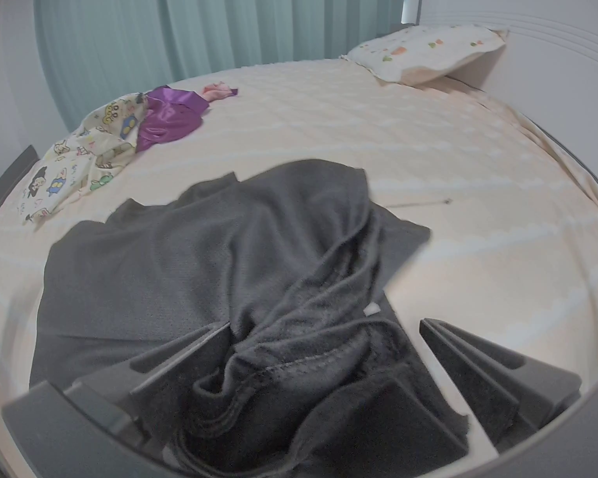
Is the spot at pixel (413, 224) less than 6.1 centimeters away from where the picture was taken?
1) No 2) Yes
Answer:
1
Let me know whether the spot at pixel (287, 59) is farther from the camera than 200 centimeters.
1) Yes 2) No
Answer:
2
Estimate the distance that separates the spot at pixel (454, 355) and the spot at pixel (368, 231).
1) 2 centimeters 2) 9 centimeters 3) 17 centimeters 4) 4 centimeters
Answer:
2
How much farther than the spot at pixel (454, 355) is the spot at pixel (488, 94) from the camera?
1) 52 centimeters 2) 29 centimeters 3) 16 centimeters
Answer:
2
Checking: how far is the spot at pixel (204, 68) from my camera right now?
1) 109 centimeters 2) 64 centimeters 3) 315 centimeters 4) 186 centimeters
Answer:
1
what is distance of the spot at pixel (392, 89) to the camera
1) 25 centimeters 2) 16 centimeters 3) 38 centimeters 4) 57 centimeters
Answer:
3
